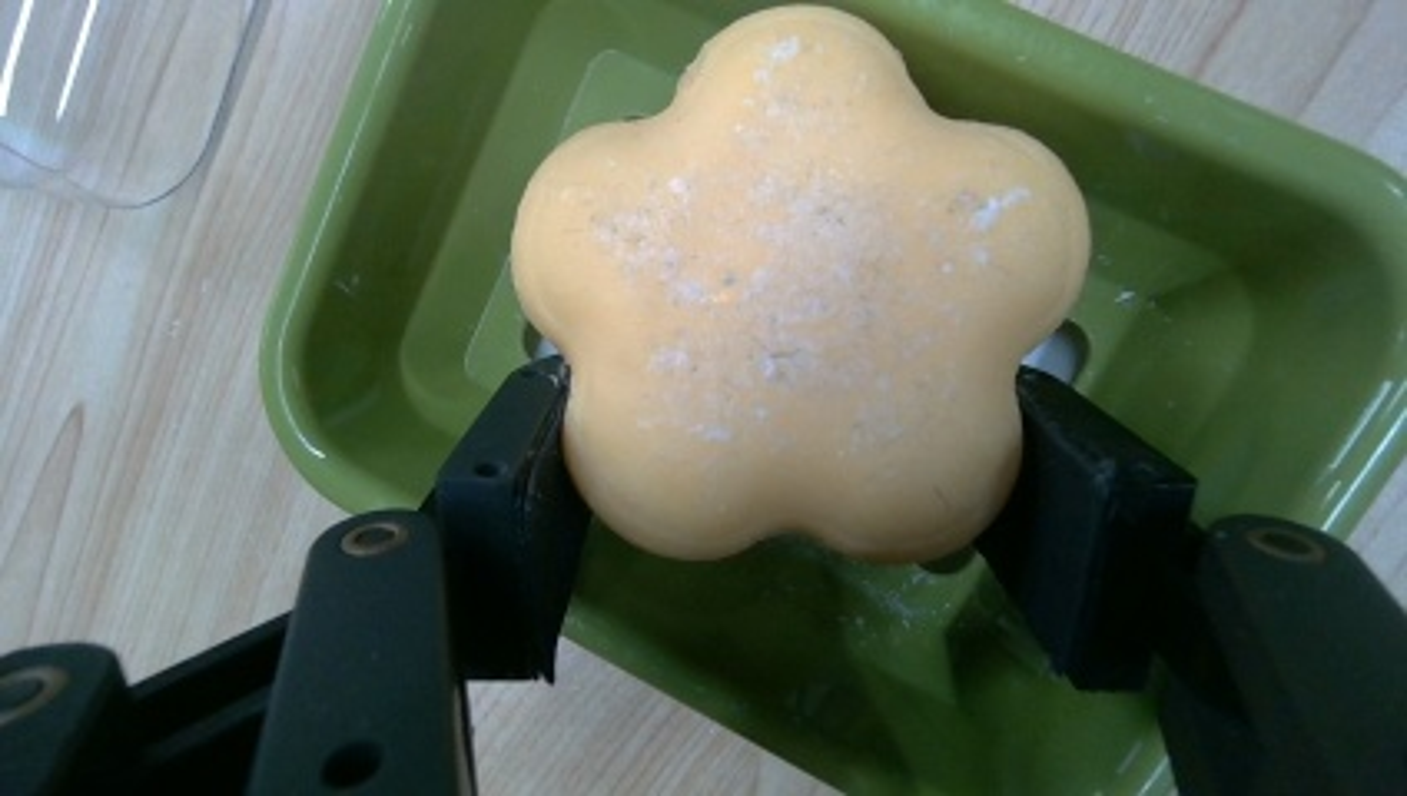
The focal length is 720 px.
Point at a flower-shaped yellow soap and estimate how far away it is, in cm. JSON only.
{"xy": [804, 247], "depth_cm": 6.5}
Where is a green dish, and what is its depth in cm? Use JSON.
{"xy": [867, 664], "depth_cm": 10.6}
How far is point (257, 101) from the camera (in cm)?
13.2
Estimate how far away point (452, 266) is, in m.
0.107
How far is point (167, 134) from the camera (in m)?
0.136
